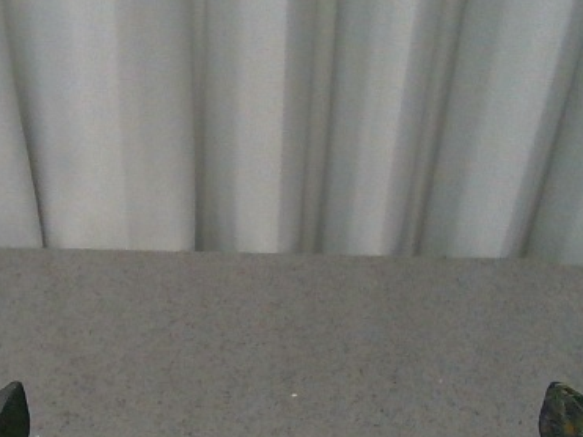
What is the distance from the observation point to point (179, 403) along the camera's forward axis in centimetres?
47.7

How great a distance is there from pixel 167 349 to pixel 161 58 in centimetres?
27.1

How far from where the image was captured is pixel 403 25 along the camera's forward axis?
0.605 metres

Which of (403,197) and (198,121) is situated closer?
(198,121)

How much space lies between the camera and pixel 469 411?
1.636 ft

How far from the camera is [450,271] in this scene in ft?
2.251

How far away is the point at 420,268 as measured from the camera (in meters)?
0.689

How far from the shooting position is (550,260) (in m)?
0.772

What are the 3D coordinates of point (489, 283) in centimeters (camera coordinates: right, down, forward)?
(20.3, 6.9, 66.9)

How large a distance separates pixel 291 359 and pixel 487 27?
0.373m

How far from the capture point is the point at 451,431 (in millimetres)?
476

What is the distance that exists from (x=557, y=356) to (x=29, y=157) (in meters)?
0.546

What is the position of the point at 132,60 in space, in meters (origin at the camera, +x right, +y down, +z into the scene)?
(-0.149, -0.147, 0.581)

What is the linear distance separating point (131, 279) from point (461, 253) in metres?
0.378

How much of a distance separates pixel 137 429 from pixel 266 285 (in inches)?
8.80

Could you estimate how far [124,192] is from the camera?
2.134ft

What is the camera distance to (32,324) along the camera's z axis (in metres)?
0.551

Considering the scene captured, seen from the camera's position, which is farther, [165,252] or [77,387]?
[165,252]

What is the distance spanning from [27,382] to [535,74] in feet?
1.780

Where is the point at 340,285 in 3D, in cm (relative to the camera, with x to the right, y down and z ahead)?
(4.8, 6.9, 64.5)

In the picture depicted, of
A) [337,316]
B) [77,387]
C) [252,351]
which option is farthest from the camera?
[337,316]

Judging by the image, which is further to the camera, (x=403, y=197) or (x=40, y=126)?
(x=403, y=197)

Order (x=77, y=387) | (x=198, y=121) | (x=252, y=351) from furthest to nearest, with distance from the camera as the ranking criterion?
(x=198, y=121) > (x=252, y=351) > (x=77, y=387)
